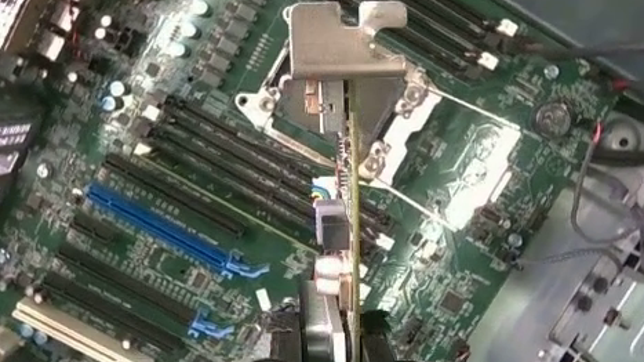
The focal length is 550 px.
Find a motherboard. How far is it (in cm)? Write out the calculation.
Pixel: (146, 248)
Opposite edges: (55, 59), (490, 303)
Size in pixels = √((490 − 55)² + (303 − 59)²) = 499 px
Actual size ≈ 29.3 cm
Depth = focal length × actual size / size in pixels = 550 × 29.3 / 499 = 32.3 cm
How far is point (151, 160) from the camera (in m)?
0.313
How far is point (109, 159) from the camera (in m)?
0.307
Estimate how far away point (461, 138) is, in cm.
31.7
